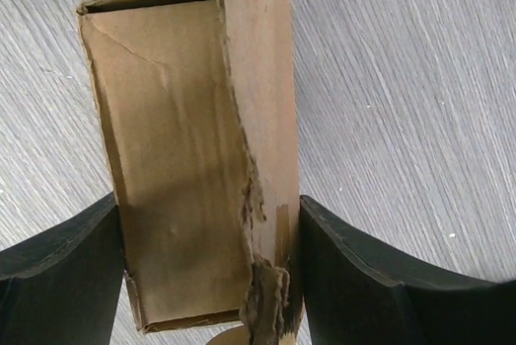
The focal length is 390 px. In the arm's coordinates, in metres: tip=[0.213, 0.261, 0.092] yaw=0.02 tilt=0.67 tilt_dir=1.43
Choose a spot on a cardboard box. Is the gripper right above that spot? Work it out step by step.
Cardboard box: at (189, 61)
Going straight down, the gripper lands at: (211, 197)
Offset right in the image ≈ -0.009 m
Offset up in the image ≈ 0.051 m
Image right, in the arm's axes = (cos(yaw), sin(yaw)) = (cos(0.02), sin(0.02)) = (1.000, 0.020)
Image up, in the arm's axes = (-sin(yaw), cos(yaw)) = (-0.020, 1.000)
Move = offset right · image right + offset up · image up = -0.009 · (1.000, 0.020) + 0.051 · (-0.020, 1.000) = (-0.010, 0.051) m
Target = tip + move = (0.213, 0.261) + (-0.010, 0.051) = (0.203, 0.312) m
Length of the move = √((-0.010)² + 0.051²) = 0.052 m
Lined up (within 0.02 m)? 0.052 ≥ 0.02, so no
